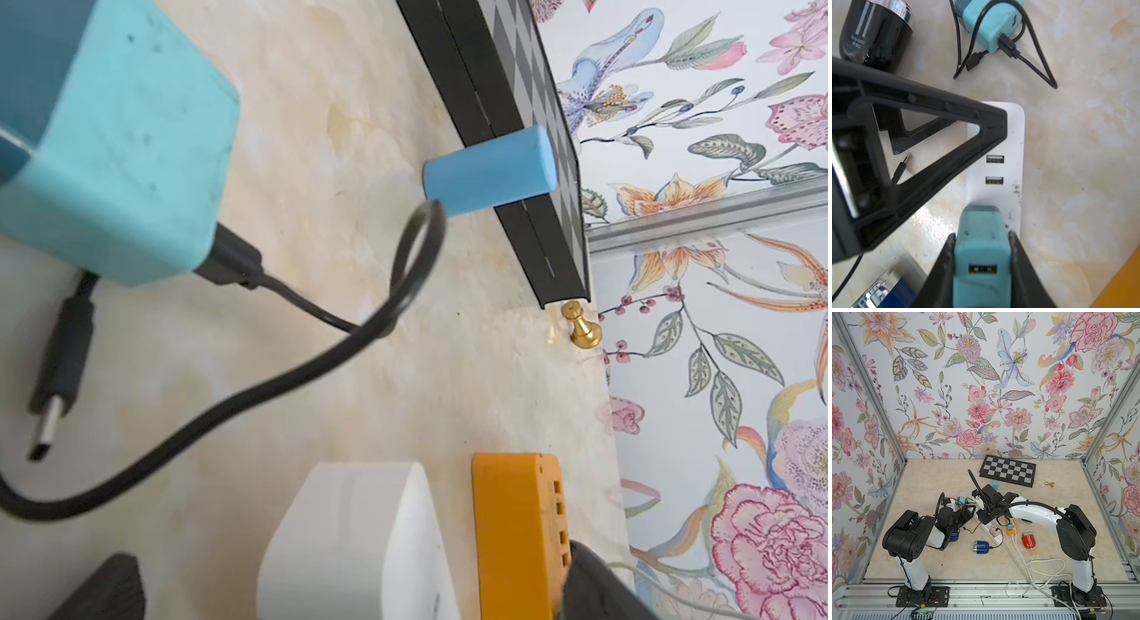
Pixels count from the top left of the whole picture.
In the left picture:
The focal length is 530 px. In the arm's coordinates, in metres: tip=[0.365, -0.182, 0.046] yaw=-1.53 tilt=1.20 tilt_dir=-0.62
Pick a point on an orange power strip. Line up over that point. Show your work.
Orange power strip: at (517, 561)
Spot straight below the gripper: (355, 585)
Gap right in the image: about 0.164 m
Gap up in the image: about -0.012 m, ignoring height (the point only appears above the landing spot because of the viewpoint)
Image right, in the arm's axes = (cos(yaw), sin(yaw)) = (cos(-1.53), sin(-1.53)) = (0.041, -0.999)
Image up, in the arm's axes = (-sin(yaw), cos(yaw)) = (0.999, 0.041)
Move = gap right * image right + gap up * image up = 0.164 * (0.041, -0.999) + (-0.012) * (0.999, 0.041) = (-0.005, -0.164) m
Goal = tip + move = (0.365, -0.182) + (-0.005, -0.164) = (0.360, -0.346) m
Distance to move = sqrt((-0.005)^2 + (-0.164)^2) = 0.164 m
Lined up before the move (within 0.02 m)? 0.164 >= 0.02, so no
